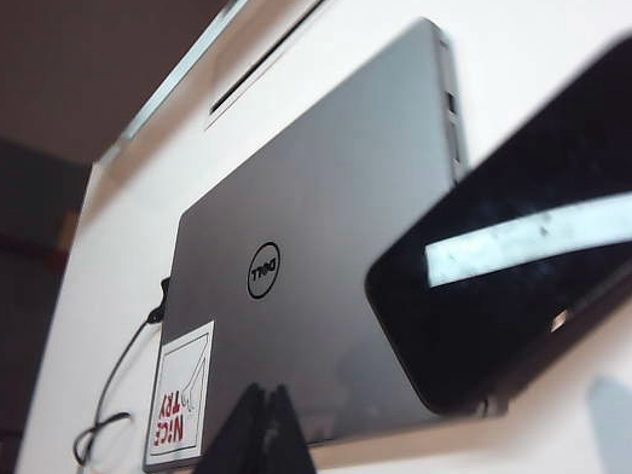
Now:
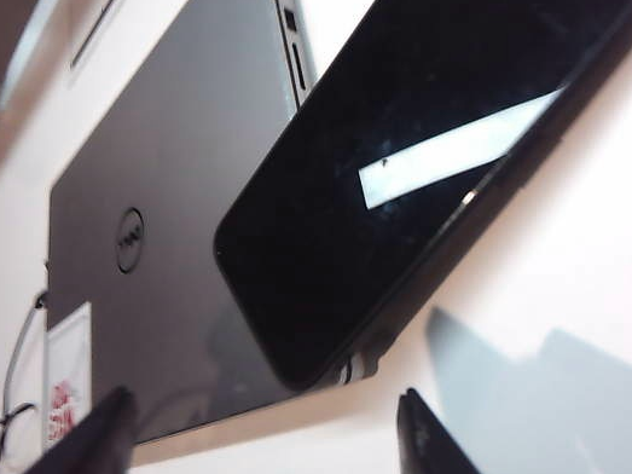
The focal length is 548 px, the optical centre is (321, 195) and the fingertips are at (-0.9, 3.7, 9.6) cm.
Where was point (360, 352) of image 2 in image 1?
[496, 392]
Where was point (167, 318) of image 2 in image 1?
[297, 344]
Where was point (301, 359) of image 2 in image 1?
[446, 388]
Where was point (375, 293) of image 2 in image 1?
[525, 339]
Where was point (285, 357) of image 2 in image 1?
[430, 384]
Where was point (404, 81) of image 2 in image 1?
[568, 166]
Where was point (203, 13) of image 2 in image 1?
[367, 87]
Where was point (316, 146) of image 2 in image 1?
[475, 210]
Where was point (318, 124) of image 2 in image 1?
[480, 192]
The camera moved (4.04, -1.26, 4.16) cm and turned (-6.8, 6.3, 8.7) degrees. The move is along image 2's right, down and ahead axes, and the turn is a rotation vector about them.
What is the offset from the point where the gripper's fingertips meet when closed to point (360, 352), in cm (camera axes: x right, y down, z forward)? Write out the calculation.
Same point in image 1: (496, 392)
Lens distortion: small
Corrected for the turn = (496, 392) rotated by (6.8, -6.3, -8.7) degrees = (448, 295)
Shift in x = 448 - 360 = 88 px
Pixels from centre = 448 - 321 = 127 px
Depth = (focal length × move right - pixels from centre × move ahead) / shift = (548 × 4.04 - 127 × 4.16) / 88 = (2213.92 - 528.32) / 88 = 1685.6 / 88 = 19.2 cm
Right of the camera = (x - centre x) × depth / focal length = (360 - 321) × 19.2 / 548 = 1.4 cm
Down from the camera = (y - centre y) × depth / focal length = (352 - 195) × 19.2 / 548 = 5.5 cm
From the fingertips = (right, down, depth) - fingertips = (1.4, 5.5, 19.2) - (-0.9, 3.7, 9.6) = (2.3, 1.8, 9.6) cm
Between the fingers? no
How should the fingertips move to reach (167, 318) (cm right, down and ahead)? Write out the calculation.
Same point in image 1: (297, 344)
Lens distortion: small
Corrected for the turn = (297, 344) rotated by (6.8, -6.3, -8.7) degrees = (255, 284)
Shift in x = 255 - 167 = 88 px
Pixels from centre = 255 - 321 = -66 px
Depth = (focal length × move right - pixels from centre × move ahead) / shift = (548 × 4.04 - (-66) × 4.16) / 88 = (2213.92 - (-274.56)) / 88 = 2488.48 / 88 = 28.3 cm
Right of the camera = (x - centre x) × depth / focal length = (167 - 321) × 28.3 / 548 = -8.0 cm
Down from the camera = (y - centre y) × depth / focal length = (318 - 195) × 28.3 / 548 = 6.4 cm
From the fingertips = (right, down, depth) - fingertips = (-8.0, 6.4, 28.3) - (-0.9, 3.7, 9.6) = (-7.1, 2.7, 18.7) cm
Between the fingers? no
